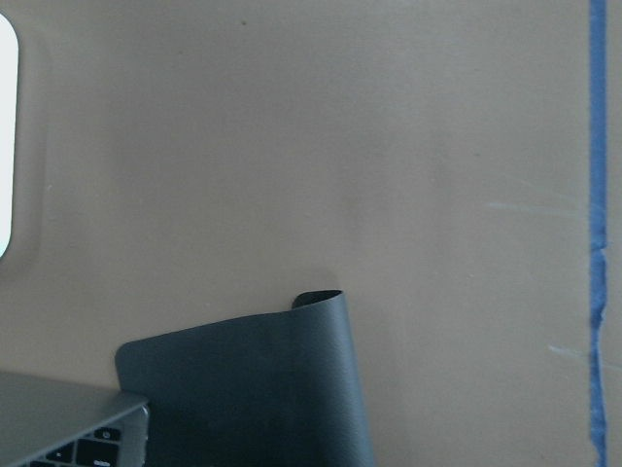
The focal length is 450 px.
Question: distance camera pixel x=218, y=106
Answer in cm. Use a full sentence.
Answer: The distance between the lens and pixel x=218, y=106 is 28 centimeters.

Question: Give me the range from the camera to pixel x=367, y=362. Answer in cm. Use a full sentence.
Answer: From where the picture was taken, pixel x=367, y=362 is about 28 centimeters away.

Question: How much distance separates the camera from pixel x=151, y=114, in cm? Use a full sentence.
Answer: The distance from the camera to pixel x=151, y=114 is 28 centimeters.

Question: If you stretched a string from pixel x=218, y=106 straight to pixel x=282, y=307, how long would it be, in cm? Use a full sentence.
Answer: Pixel x=218, y=106 and pixel x=282, y=307 are 13 centimeters apart.

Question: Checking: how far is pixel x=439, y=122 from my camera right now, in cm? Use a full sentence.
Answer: The depth of pixel x=439, y=122 is 28 centimeters.

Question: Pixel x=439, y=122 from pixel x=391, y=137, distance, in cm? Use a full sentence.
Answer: As the crow flies, pixel x=439, y=122 to pixel x=391, y=137 is 3 centimeters.

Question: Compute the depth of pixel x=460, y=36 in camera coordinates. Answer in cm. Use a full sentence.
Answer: Relative to the camera, pixel x=460, y=36 sits at a depth of 28 centimeters.

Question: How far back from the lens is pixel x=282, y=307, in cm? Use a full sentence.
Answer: Pixel x=282, y=307 has a depth from the camera of 28 centimeters.

